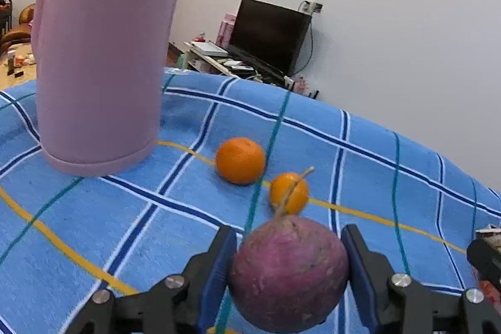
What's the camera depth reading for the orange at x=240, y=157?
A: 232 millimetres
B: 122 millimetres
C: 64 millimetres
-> A
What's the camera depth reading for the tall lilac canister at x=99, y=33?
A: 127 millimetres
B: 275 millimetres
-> A
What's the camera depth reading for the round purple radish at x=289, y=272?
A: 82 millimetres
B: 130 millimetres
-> A
